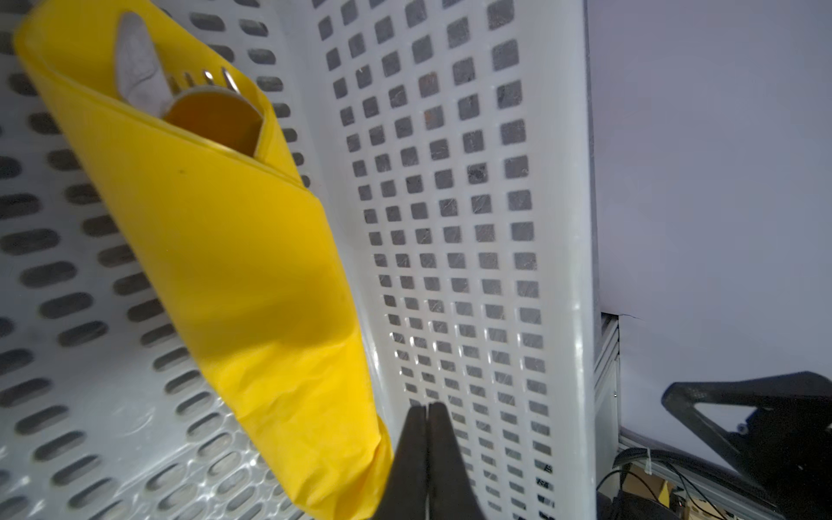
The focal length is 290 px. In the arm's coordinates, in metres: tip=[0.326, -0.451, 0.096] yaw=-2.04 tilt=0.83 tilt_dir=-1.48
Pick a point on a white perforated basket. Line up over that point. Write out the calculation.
White perforated basket: at (429, 98)
Where the gripper would land: (355, 382)
Offset right in the picture ≈ 0.018 m
Offset up in the picture ≈ 0.103 m
Picture right, in the arm's axes = (cos(yaw), sin(yaw)) = (cos(-2.04), sin(-2.04)) = (-0.452, -0.892)
Picture up, in the arm's axes = (-sin(yaw), cos(yaw)) = (0.892, -0.452)
Move = offset right · picture right + offset up · picture up = 0.018 · (-0.452, -0.892) + 0.103 · (0.892, -0.452) = (0.084, -0.063) m
Goal = tip + move = (0.326, -0.451) + (0.084, -0.063) = (0.410, -0.514) m
Distance to move = √(0.084² + (-0.063)²) = 0.105 m
Lined up before moving (within 0.02 m)? 0.105 ≥ 0.02, so no
